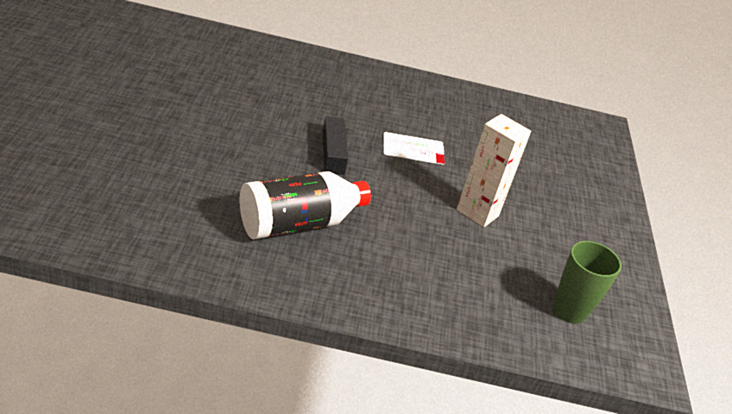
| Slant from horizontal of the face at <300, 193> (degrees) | 28 |
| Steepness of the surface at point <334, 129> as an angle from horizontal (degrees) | 0 |
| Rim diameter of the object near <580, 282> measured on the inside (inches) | 2.1 |
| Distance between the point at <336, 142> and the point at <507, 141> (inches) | 9.3 |
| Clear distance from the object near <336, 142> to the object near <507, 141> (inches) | 6.0 |
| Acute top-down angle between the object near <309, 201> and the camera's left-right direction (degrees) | 26 |
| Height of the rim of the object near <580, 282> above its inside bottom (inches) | 3.2 |
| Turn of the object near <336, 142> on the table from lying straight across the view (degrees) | 86 |
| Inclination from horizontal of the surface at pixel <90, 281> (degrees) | 90 |
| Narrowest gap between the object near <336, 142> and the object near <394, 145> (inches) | 2.3 |
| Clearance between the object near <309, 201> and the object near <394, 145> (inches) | 5.2 |
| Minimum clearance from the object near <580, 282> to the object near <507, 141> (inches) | 5.1 |
